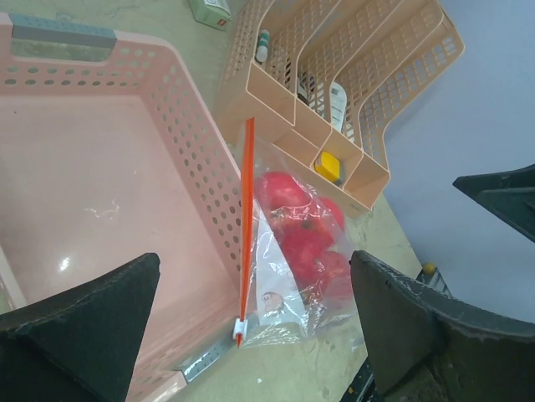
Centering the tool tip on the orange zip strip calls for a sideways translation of 16 millimetres left.
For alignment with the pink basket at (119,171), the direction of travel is left.
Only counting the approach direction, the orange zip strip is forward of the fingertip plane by 181 millimetres.
